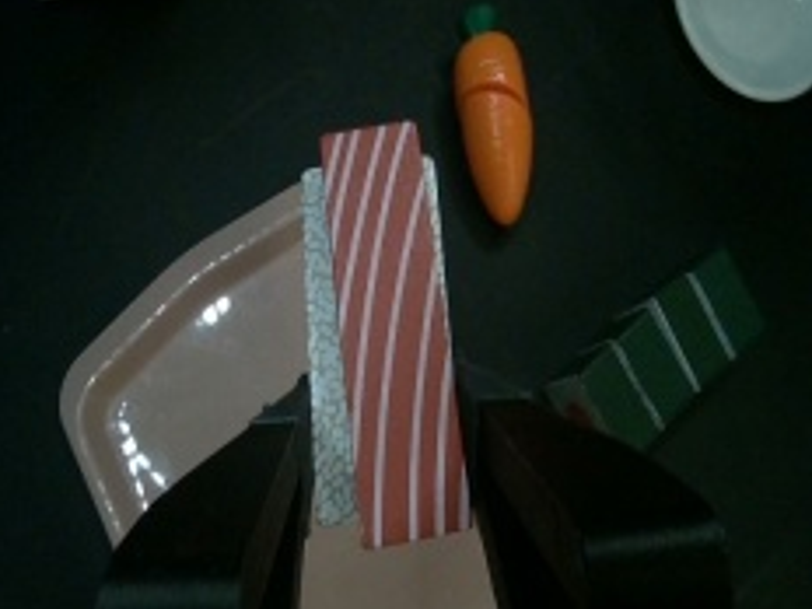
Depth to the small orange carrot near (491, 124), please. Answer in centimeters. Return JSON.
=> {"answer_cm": 27.6}
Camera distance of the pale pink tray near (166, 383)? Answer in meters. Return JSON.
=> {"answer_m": 0.272}
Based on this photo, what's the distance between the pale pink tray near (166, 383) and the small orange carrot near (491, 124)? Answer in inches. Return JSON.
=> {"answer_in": 7.5}
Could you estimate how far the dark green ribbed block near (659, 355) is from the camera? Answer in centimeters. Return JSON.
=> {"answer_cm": 25.4}
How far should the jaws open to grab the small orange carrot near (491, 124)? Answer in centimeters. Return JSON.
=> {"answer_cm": 3.7}
